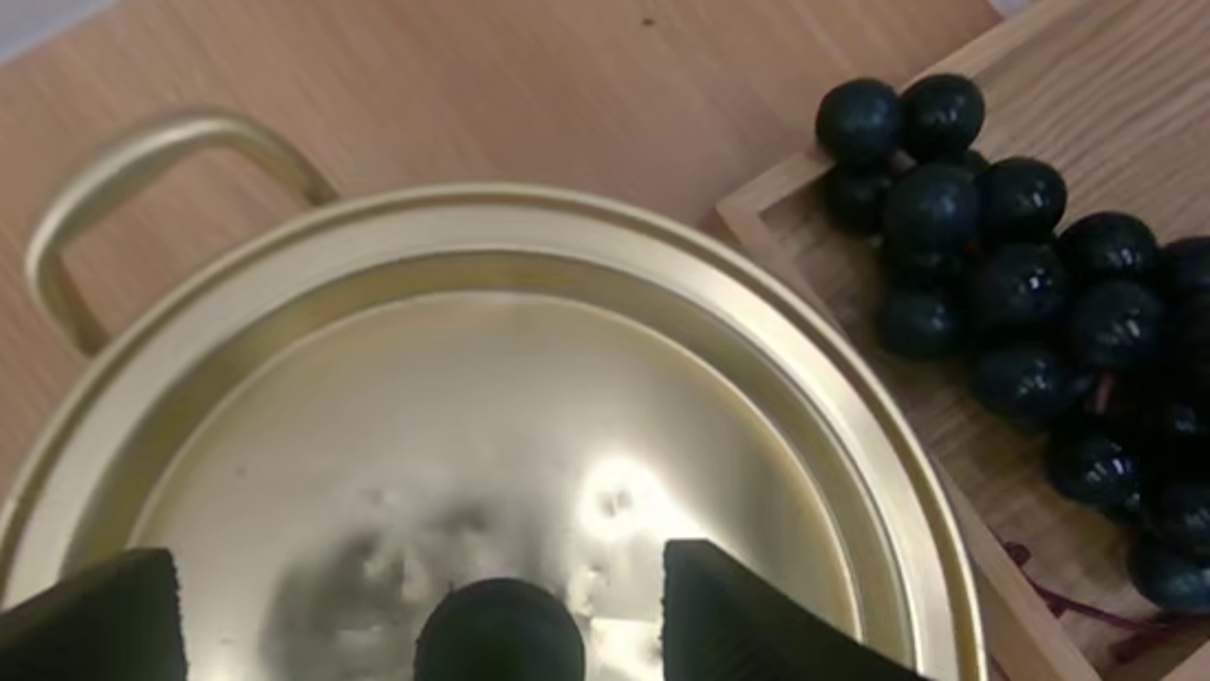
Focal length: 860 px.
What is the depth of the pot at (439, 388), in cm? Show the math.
Real span ≈ 16.6 cm
Edge pixels: (19, 483), (979, 633)
Apparent span = √((979 − 19)² + (633 − 483)²) = 972 px
Distance from the camera = focal length × real span / apparent span = 860 × 16.6 / 972 = 14.7 cm
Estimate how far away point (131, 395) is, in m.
0.146
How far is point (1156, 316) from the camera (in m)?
0.185
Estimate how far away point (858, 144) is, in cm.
20.4
